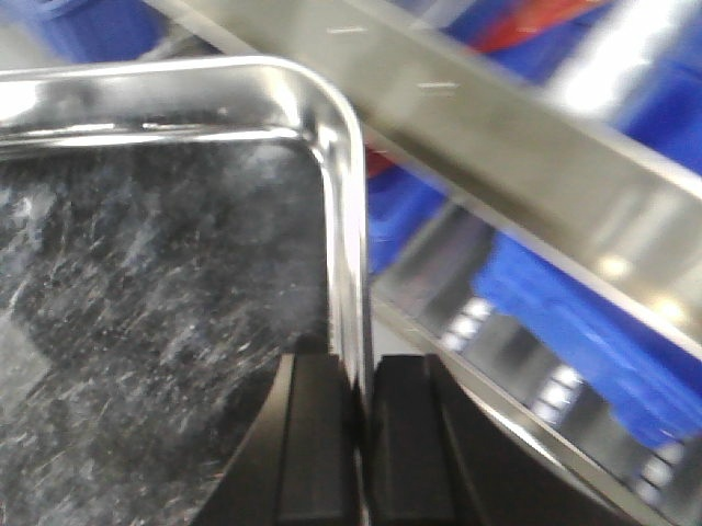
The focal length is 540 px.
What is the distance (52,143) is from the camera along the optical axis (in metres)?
0.142

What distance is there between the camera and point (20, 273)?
0.451 ft

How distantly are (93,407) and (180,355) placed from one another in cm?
2.4

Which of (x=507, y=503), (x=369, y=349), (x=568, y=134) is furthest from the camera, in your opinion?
(x=568, y=134)

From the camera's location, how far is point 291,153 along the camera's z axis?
137mm

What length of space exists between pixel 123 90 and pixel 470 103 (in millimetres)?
184

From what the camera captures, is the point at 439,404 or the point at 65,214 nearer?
the point at 439,404

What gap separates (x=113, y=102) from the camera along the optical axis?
15.0 cm

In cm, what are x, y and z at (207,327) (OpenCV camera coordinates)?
(-3.4, 2.0, 13.2)

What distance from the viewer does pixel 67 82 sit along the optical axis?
0.522ft

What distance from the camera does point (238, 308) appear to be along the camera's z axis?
0.132m

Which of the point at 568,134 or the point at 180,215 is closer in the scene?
the point at 180,215

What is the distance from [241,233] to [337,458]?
0.219ft

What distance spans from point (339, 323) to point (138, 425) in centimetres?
5.5

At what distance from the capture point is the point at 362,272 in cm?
14.6

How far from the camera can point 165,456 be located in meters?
0.128

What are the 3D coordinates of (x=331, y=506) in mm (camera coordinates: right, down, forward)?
(-3, 37, 77)

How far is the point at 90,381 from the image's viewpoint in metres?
0.132

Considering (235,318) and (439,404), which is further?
(235,318)

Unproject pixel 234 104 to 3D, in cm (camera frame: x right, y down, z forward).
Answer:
(-2.9, -3.5, 13.6)

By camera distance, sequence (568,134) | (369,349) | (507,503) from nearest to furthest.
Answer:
(507,503), (369,349), (568,134)

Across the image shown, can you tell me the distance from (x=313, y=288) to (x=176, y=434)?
47 millimetres

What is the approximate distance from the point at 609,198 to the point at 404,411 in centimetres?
21.6
